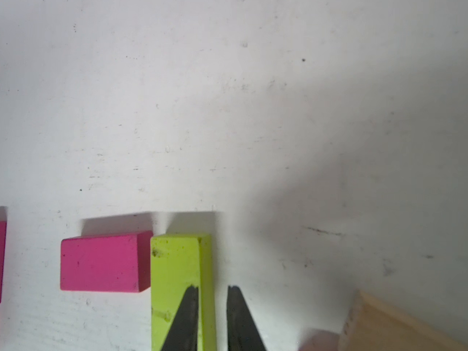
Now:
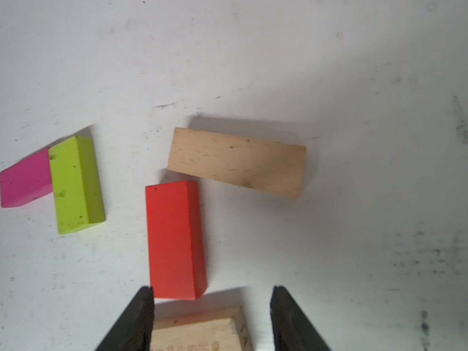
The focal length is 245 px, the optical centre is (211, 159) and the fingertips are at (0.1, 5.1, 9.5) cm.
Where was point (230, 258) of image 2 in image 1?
out of view
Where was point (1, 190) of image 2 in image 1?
[61, 267]
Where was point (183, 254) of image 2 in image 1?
out of view
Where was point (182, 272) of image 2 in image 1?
out of view
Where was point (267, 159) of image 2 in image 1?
out of view
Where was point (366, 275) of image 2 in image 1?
out of view
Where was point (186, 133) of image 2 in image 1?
[388, 321]
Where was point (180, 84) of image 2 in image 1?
[357, 209]
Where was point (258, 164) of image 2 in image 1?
out of view
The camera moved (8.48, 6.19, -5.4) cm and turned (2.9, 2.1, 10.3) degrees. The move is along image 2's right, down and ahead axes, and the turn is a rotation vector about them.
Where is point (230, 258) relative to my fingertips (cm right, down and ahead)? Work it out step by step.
Match in image 1: out of view, so can't triangulate
Depth ~ 14.0 cm
Right of the camera ~ 1.1 cm
Down from the camera ~ 5.3 cm
From the fingertips = (right, down, depth) - fingertips = (1.1, 5.3, 14.0) - (0.1, 5.1, 9.5) = (1.0, 0.2, 4.5) cm
Between the fingers? no
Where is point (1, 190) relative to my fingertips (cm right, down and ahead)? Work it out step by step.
Match in image 1: (61, 267)
Lens distortion: small
Corrected for the turn = (61, 267) rotated by (-2.9, -2.1, -10.3) degrees = (68, 312)
Shift in y = 312 - 190 = 122 px
Pixels from centre = 312 - 159 = 153 px
Depth = (focal length * move down - pixels from centre * move ahead) / shift = (245 * 6.19 - 153 * (-5.4)) / 122 = (1516.55 - (-826.2)) / 122 = 2342.75 / 122 = 19.2 cm
Right of the camera ~ -16.5 cm
Down from the camera ~ 2.3 cm
From the fingertips = (right, down, depth) - fingertips = (-16.5, 2.3, 19.2) - (0.1, 5.1, 9.5) = (-16.6, -2.8, 9.7) cm
Between the fingers? no
